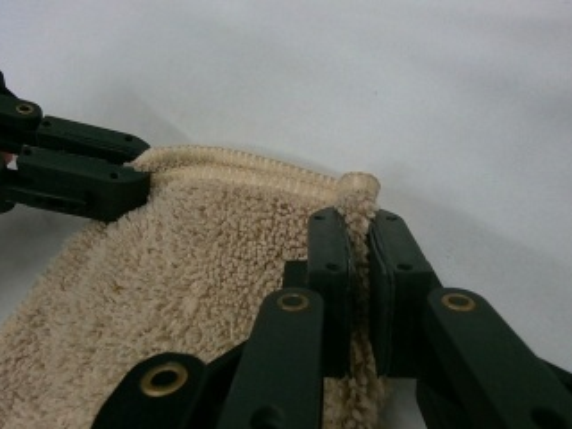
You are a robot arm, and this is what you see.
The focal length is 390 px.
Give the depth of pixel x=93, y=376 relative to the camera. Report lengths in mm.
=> Around 101 mm
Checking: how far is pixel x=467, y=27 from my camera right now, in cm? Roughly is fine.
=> Around 14 cm
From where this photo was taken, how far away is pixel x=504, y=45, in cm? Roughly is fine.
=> Around 13 cm
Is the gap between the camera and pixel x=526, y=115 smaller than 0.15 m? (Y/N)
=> Y
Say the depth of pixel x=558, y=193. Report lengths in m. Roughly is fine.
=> Around 0.10 m
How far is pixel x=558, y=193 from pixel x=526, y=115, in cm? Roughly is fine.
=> Around 3 cm
